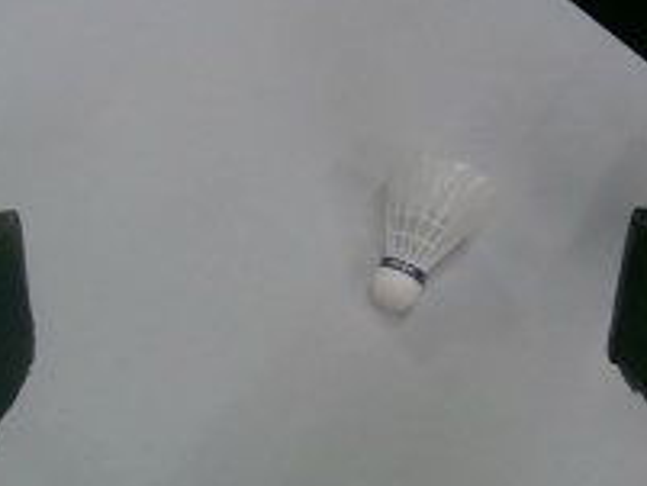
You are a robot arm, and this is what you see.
**Which object lies further away from the lens, pixel (x=82, y=207) or pixel (x=288, y=75)?**
pixel (x=288, y=75)

**Which object lies further away from the lens, pixel (x=101, y=326) or pixel (x=342, y=294)?**
pixel (x=342, y=294)

**Depth reading at pixel (x=284, y=178)?**
15.2 inches

**What's the range from the camera to pixel (x=152, y=98)?**
14.8 inches

**How far is pixel (x=265, y=236) from me, looking through this camera?**
14.4 inches

